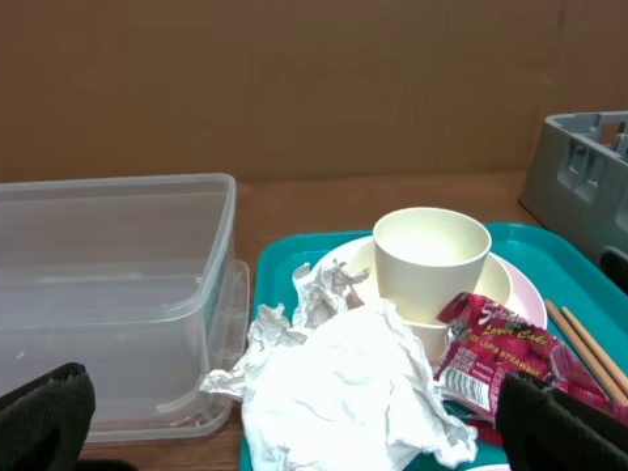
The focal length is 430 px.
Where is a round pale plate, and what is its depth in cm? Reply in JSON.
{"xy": [355, 253], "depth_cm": 40.1}
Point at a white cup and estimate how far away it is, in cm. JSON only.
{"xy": [431, 240], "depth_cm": 30.4}
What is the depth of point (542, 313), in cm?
31.3
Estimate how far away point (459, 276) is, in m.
0.261
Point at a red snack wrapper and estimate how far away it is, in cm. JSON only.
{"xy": [497, 346], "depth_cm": 25.8}
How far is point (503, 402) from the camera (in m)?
0.095
